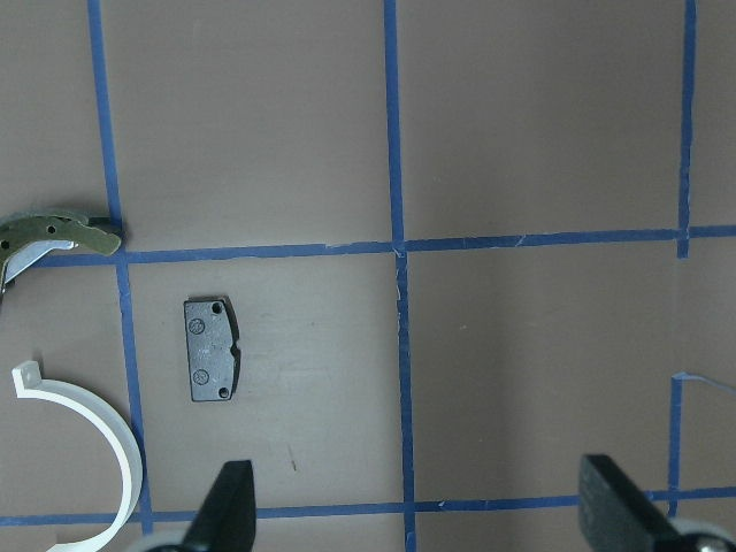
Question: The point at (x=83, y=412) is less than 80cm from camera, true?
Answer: yes

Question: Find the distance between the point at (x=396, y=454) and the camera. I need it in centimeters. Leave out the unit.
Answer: 48.2

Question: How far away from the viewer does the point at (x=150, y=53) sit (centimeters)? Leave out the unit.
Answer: 43.6

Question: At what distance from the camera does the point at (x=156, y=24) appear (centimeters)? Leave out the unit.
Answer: 43.3

